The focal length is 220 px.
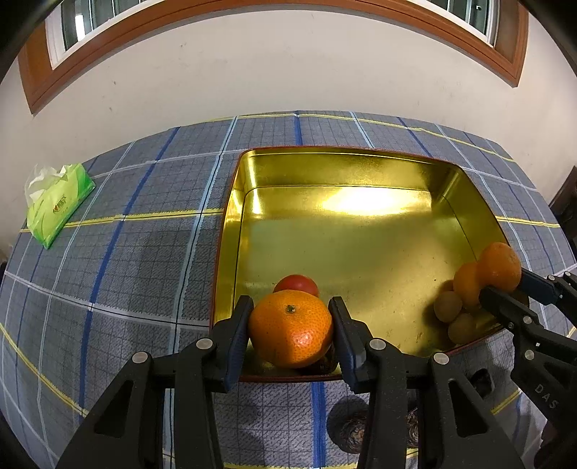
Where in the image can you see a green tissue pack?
(57, 204)

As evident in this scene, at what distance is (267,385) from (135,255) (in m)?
0.167

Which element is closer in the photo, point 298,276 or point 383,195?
point 298,276

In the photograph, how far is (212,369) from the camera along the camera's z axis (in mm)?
66

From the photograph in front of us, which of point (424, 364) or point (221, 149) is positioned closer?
point (424, 364)

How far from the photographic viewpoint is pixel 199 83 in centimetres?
35.8

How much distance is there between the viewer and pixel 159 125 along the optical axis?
416 mm

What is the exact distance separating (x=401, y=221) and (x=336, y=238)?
0.073m

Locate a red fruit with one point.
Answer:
[296, 284]

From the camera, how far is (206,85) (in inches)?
14.42

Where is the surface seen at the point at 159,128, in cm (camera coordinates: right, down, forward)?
(-32.1, -28.5, 42.2)

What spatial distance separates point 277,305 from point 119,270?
0.175 metres

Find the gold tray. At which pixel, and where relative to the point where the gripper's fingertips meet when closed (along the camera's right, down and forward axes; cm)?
(343,152), offset (4.9, -11.9, 5.6)

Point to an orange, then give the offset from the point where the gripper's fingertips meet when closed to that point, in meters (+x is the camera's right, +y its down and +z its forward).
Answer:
[291, 333], offset (0.001, 0.003, -0.043)

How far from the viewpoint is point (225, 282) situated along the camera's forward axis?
13.1 cm

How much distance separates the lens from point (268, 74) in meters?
0.368

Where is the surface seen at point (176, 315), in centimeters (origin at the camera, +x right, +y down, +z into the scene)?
(-8.7, 5.4, 14.8)

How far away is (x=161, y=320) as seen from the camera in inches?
5.69

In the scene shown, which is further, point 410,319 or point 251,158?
point 251,158

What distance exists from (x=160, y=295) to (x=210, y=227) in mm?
77

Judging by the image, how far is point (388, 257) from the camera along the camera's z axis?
0.176m
